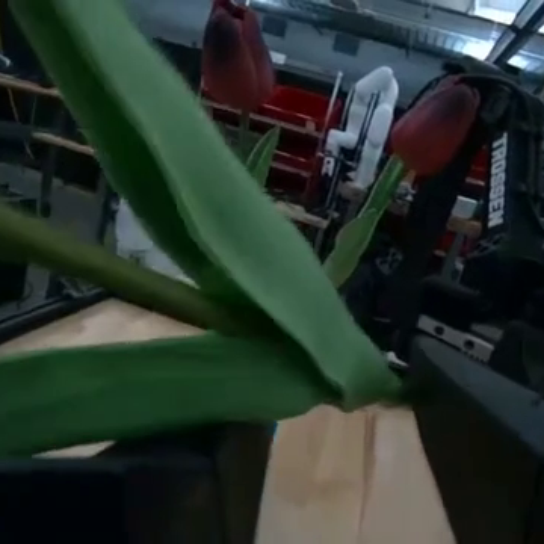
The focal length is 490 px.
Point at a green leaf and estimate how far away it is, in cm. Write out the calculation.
Location: (30, 402)
Edge pixels: (63, 349), (75, 442)
Size in the image = √((75 − 63)² + (442 − 349)²) = 94 px
Physical size ≈ 1.4 cm
Depth = focal length × physical size ÷ size in the image = 490 × 1.4 ÷ 94 = 7.3 cm
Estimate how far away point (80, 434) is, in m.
0.071
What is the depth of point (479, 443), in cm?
7.4
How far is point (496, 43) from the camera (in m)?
4.472
